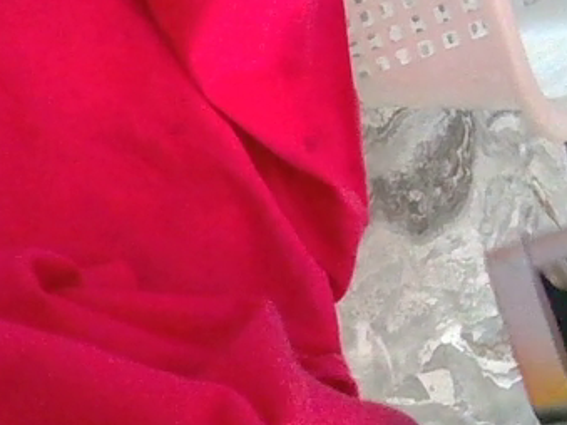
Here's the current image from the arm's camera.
<question>I want to know how far the spot at (459, 253) is from the camera.</question>
<answer>39.1 cm</answer>
<question>From where this photo was taken, how far away is the spot at (141, 273)?</question>
<answer>22.4 cm</answer>
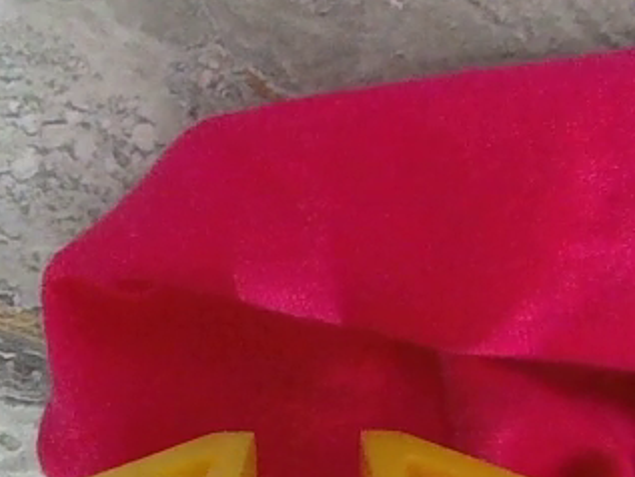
<question>I want to know how far the spot at (35, 359) is from the camera.</question>
<answer>10.9 cm</answer>
<question>From where this photo was taken, how far away is the spot at (533, 37)?</question>
<answer>10.4 cm</answer>
